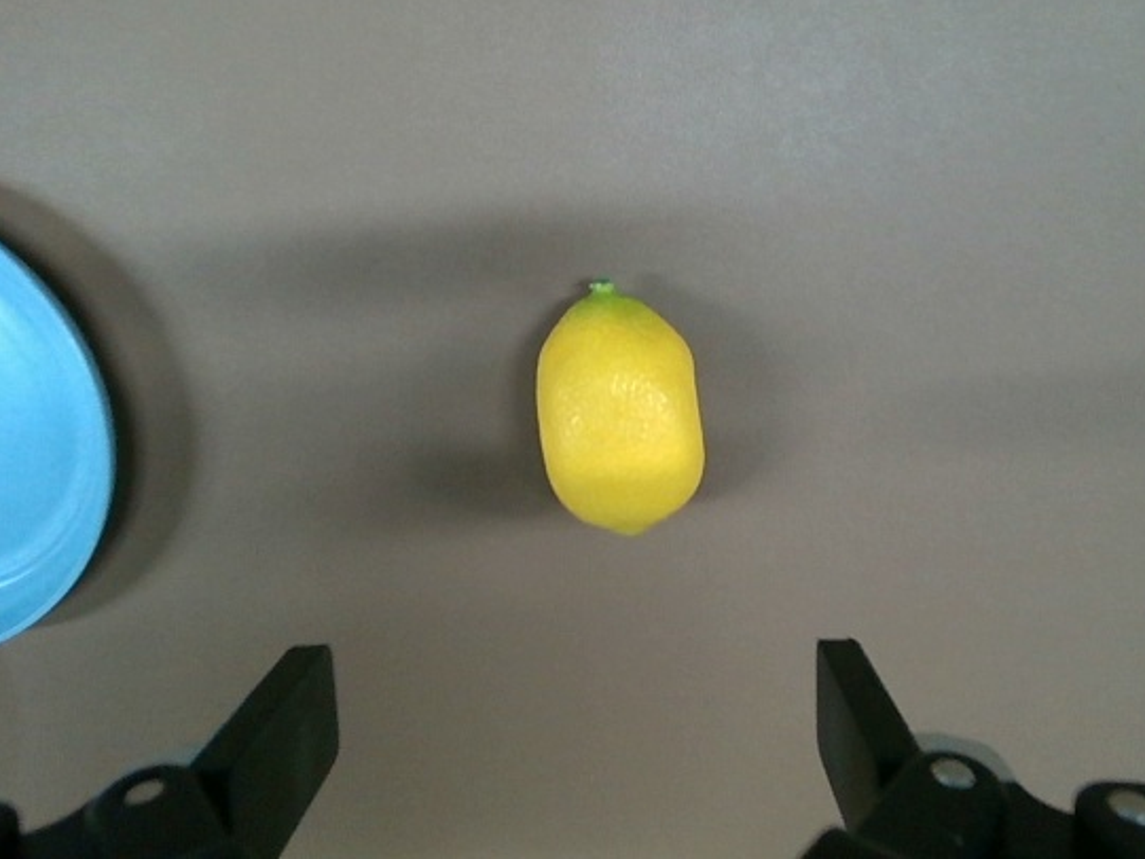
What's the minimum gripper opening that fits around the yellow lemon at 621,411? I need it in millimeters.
58 millimeters

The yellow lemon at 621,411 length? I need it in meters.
0.093 meters

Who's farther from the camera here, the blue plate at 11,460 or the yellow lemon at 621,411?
the blue plate

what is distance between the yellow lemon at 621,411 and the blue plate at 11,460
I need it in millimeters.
261 millimeters

